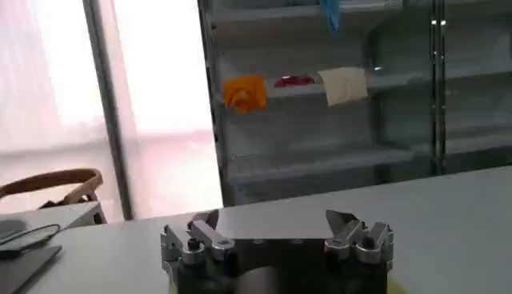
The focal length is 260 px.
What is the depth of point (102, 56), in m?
1.632
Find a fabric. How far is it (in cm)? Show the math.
Pixel: (344, 80)
Opposite edges: (324, 88), (365, 79)
Apparent span = sqrt((365 - 324)^2 + (88 - 79)^2) = 42 px
True span ≈ 19.4 cm
Distance from the camera = focal length * true span / apparent span = 260 * 19.4 / 42 = 120.1 cm
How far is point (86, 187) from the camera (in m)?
1.349
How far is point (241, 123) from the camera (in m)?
1.528
